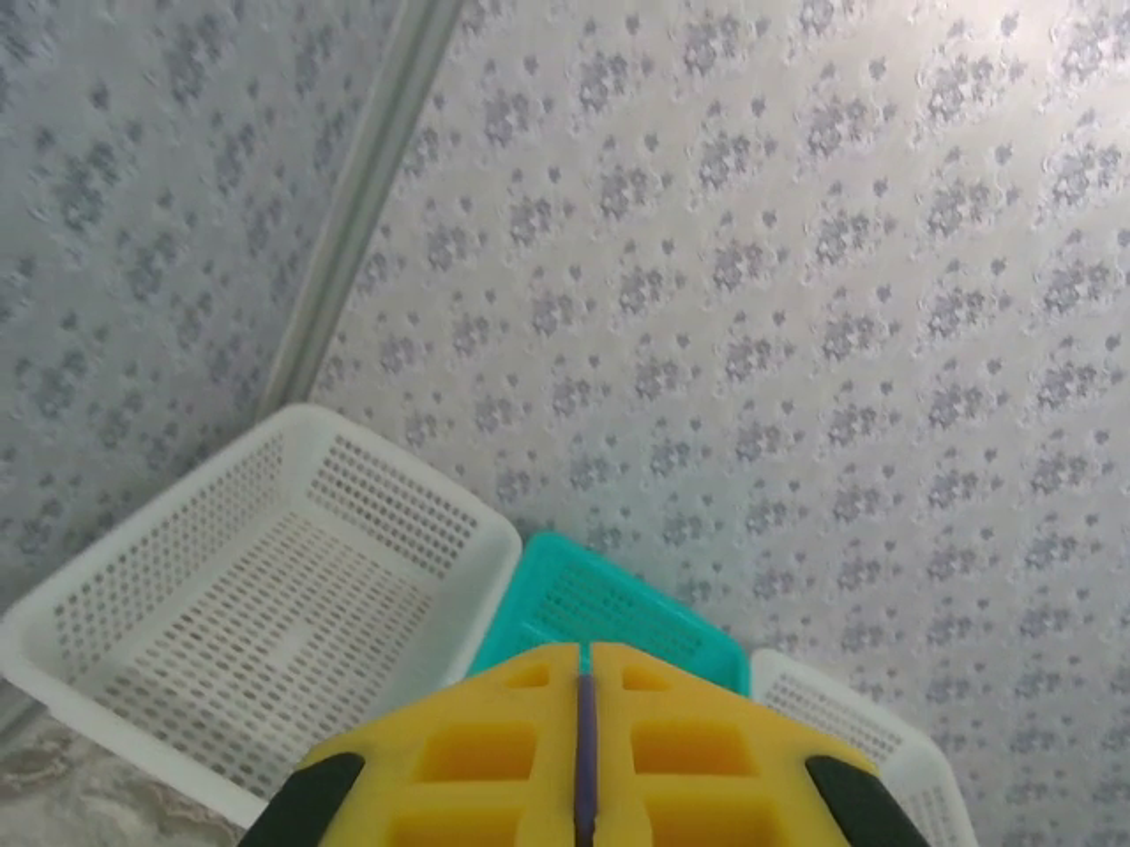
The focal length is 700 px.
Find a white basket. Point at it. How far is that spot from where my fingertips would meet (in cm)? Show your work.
Where the fingertips would meet: pixel (583, 685), depth ≈ 9.3 cm
White basket: pixel (315, 581), depth ≈ 64.9 cm
Forward = object depth − fingertip depth = 64.9 − 9.3 = 55.6 cm
Right of the fingertips ≈ -24.4 cm
Down from the fingertips ≈ 11.2 cm
Straight-line distance = √(forward² + right² + down²) = √(55.6² + (-24.4)² + 11.2²) = 61.7 cm
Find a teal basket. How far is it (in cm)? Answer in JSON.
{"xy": [567, 595], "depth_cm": 72.5}
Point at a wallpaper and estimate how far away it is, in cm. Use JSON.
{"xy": [738, 290], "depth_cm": 60.6}
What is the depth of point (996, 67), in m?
0.493
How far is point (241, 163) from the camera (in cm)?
44.8
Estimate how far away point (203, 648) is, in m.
0.551
